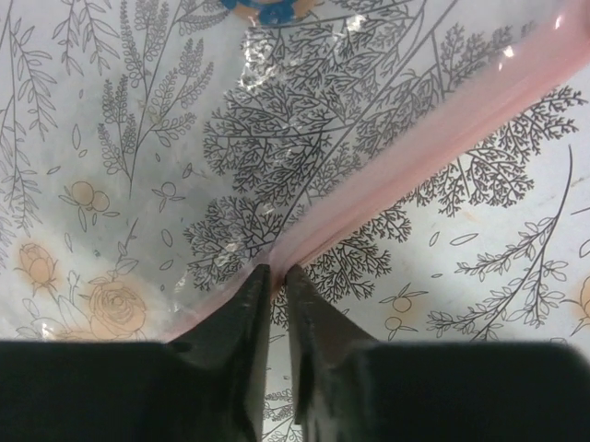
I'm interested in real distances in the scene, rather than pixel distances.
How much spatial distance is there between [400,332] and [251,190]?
0.079 meters

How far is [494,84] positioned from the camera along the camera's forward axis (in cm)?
12.1

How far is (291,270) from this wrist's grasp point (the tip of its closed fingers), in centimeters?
0.9

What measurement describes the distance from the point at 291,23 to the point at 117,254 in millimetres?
111

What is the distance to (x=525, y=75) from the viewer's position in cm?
11.9

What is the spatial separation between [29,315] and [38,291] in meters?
0.016

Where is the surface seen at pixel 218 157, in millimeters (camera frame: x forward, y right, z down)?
(141, -27, -23)

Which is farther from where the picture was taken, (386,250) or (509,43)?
(386,250)

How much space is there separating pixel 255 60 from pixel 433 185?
0.234 ft

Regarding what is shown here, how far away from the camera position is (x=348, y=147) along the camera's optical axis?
0.134 metres

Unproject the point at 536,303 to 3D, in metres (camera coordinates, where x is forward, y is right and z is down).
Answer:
(0.143, 0.085, 0.029)

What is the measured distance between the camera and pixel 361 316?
15.5 centimetres

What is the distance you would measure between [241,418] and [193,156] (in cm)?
9.7

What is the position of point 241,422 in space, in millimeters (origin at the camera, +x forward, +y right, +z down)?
(71, -10, 37)

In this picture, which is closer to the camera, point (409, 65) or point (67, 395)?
point (67, 395)

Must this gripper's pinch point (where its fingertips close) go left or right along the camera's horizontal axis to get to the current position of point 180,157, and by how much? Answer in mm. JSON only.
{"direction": "left", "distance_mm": 36}

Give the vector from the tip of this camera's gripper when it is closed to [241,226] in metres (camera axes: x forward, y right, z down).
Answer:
(0.000, -0.014, -0.018)

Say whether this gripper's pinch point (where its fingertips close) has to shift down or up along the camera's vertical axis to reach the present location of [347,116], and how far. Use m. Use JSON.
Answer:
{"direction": "up", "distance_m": 0.054}

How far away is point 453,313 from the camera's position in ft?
0.489

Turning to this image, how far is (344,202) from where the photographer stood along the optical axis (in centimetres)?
14.0

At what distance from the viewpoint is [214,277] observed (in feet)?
0.519

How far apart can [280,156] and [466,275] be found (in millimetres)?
78

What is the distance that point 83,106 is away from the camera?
0.142 meters

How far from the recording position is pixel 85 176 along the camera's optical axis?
0.496 feet

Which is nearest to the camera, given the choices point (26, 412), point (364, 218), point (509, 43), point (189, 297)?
point (26, 412)

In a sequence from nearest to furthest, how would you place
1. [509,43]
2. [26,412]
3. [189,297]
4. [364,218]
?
[26,412] < [509,43] < [364,218] < [189,297]
